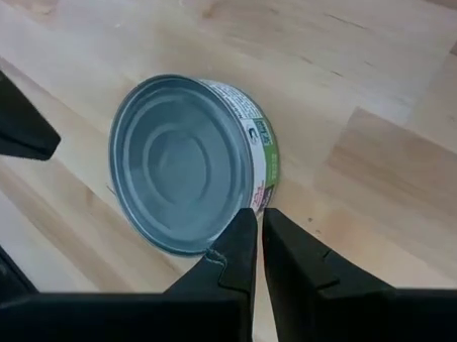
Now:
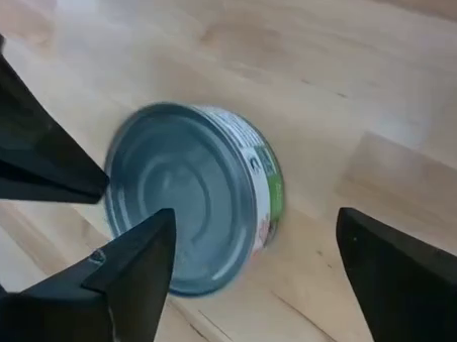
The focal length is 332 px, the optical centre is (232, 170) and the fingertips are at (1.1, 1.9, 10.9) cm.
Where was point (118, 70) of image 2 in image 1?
[123, 42]
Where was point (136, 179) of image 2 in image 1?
[142, 146]
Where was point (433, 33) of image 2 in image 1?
[422, 17]
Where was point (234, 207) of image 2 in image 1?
[232, 174]
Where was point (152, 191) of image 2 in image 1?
[157, 158]
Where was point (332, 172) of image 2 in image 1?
[324, 144]
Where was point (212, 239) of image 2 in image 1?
[211, 204]
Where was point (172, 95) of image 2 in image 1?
[176, 68]
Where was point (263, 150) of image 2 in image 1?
[261, 122]
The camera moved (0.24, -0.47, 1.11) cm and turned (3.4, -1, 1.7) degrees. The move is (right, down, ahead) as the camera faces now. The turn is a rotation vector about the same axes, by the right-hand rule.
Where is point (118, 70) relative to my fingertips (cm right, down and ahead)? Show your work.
In image 1: (123, 42)
Lens distortion: small
Corrected for the turn = (123, 42) rotated by (-3.4, 1, -1.7) degrees = (128, 68)
Disparity in x = 128 − 118 = 10 px
Pixels from centre = 128 − 232 = -104 px
Depth = (focal length × move right − pixels from centre × move ahead) ÷ disparity = (332 × 0.24 − (-104) × 1.11) ÷ 10 = (79.68 − (-115.44)) ÷ 10 = 195.12 ÷ 10 = 19.5 cm
Right of the camera = (x − centre x) × depth ÷ focal length = (118 − 232) × 19.5 ÷ 332 = -6.7 cm
Down from the camera = (y − centre y) × depth ÷ focal length = (70 − 170) × 19.5 ÷ 332 = -5.9 cm
From the fingertips = (right, down, depth) − fingertips = (-6.7, -5.9, 19.5) − (1.1, 1.9, 10.9) = (-7.8, -7.8, 8.6) cm
Would the fingertips close on that exact spot? no
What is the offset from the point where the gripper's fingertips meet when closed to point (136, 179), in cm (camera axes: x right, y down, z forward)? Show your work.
In image 1: (142, 146)
Lens distortion: small
Corrected for the turn = (142, 146) rotated by (-3.4, 1, -1.7) degrees = (148, 168)
Disparity in x = 148 − 136 = 12 px
Pixels from centre = 148 − 232 = -84 px
Depth = (focal length × move right − pixels from centre × move ahead) ÷ disparity = (332 × 0.24 − (-84) × 1.11) ÷ 12 = (79.68 − (-93.24)) ÷ 12 = 172.92 ÷ 12 = 14.4 cm
Right of the camera = (x − centre x) × depth ÷ focal length = (136 − 232) × 14.4 ÷ 332 = -4.2 cm
Down from the camera = (y − centre y) × depth ÷ focal length = (179 − 170) × 14.4 ÷ 332 = 0.4 cm
From the fingertips = (right, down, depth) − fingertips = (-4.2, 0.4, 14.4) − (1.1, 1.9, 10.9) = (-5.3, -1.5, 3.5) cm
Would the fingertips close on that exact spot? no
